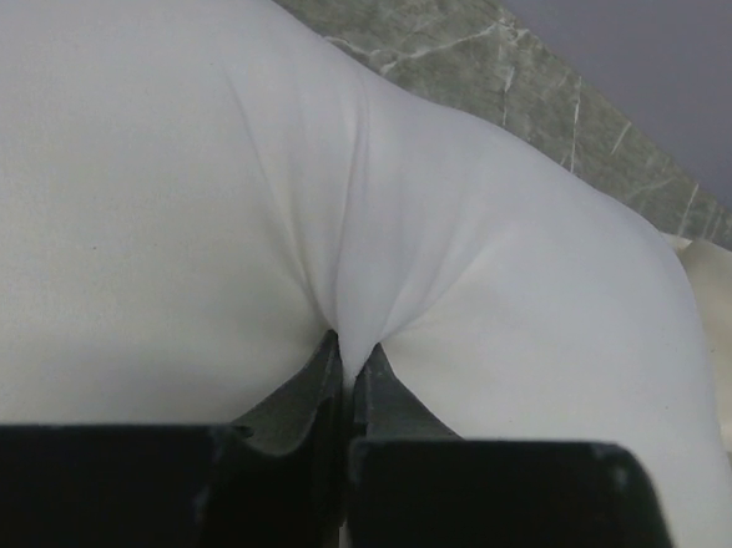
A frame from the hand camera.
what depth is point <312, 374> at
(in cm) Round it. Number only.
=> 11
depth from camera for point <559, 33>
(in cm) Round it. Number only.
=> 51
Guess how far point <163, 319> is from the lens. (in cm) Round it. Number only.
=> 17
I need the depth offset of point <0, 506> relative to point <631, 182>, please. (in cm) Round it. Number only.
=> -53
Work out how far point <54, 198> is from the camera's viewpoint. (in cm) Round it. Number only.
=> 17
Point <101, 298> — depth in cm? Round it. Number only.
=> 17
